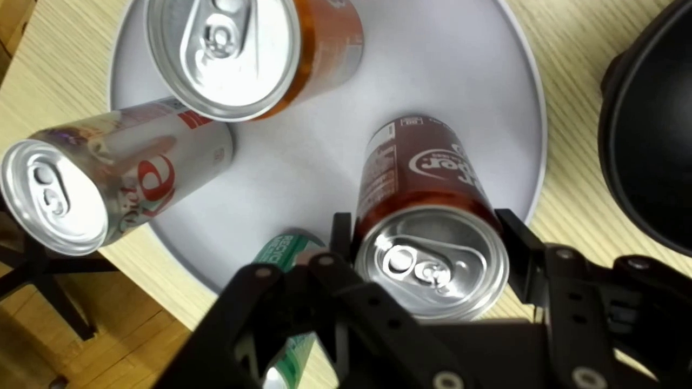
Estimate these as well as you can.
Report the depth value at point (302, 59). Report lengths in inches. 5.0 inches.
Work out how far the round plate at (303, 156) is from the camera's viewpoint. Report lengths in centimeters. That's 25.0 centimeters.
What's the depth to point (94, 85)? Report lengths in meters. Maybe 0.268 meters.
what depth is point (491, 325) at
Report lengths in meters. 0.093 meters, roughly.
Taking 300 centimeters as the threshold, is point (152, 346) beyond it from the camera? no
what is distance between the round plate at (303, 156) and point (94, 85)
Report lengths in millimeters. My estimate is 153 millimeters.
